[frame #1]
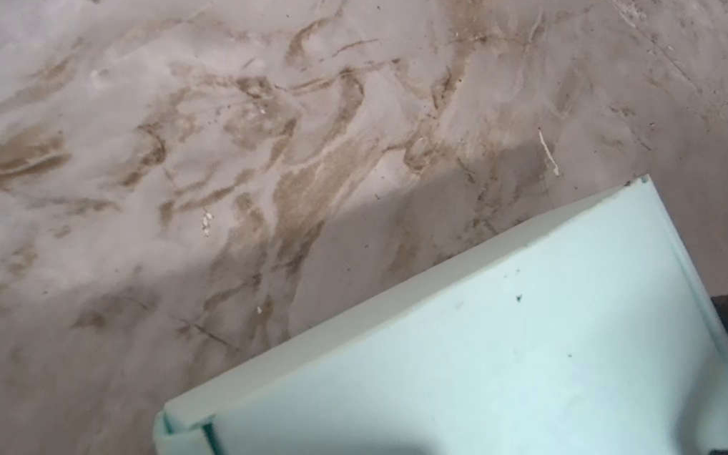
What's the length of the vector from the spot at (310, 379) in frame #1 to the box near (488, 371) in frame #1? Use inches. 1.7
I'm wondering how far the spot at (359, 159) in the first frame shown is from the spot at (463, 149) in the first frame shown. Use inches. 1.8
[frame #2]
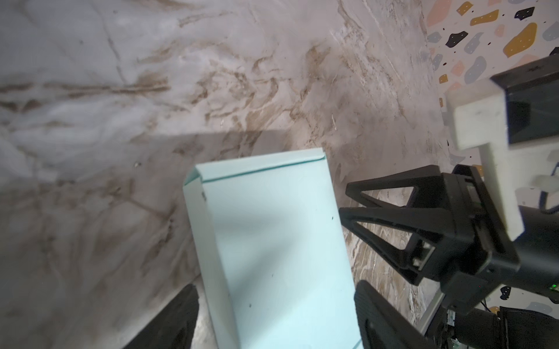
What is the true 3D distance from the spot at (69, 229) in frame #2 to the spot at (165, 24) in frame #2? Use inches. 5.3
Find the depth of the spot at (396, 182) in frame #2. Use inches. 7.3
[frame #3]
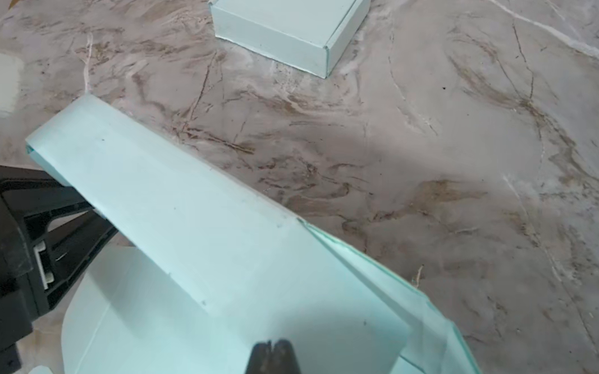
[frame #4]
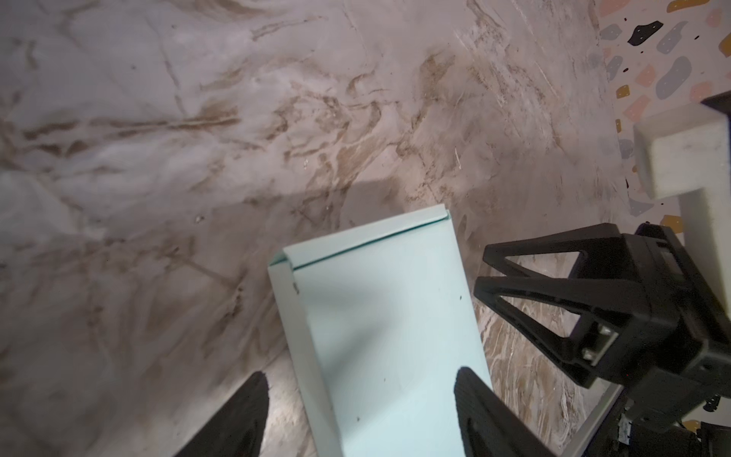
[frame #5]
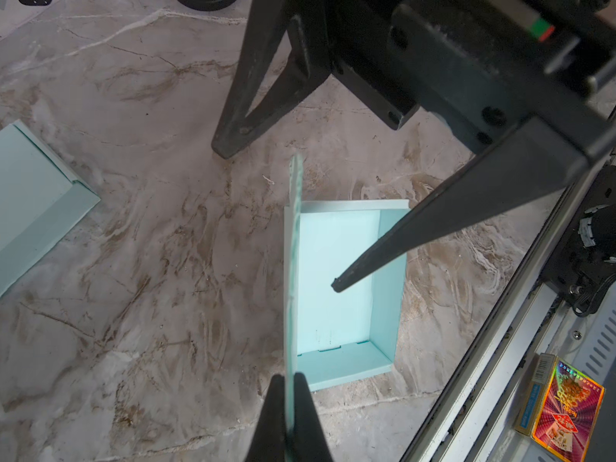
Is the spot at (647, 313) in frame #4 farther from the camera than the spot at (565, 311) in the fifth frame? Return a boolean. false
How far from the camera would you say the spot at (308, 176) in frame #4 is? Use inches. 6.1
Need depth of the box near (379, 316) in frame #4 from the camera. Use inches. 4.8
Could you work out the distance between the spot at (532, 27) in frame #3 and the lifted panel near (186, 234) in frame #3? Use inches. 17.2
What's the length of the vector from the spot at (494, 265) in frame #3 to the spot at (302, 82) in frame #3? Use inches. 9.3
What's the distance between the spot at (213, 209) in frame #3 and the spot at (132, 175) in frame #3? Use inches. 1.6
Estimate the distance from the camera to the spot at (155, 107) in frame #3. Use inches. 15.8
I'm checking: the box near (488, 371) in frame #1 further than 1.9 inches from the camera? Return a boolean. true
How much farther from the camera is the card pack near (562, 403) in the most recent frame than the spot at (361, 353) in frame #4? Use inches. 7.0
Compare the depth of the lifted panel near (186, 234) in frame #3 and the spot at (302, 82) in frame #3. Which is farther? spot at (302, 82) in frame #3
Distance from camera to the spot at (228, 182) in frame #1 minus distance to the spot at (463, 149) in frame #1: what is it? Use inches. -2.0
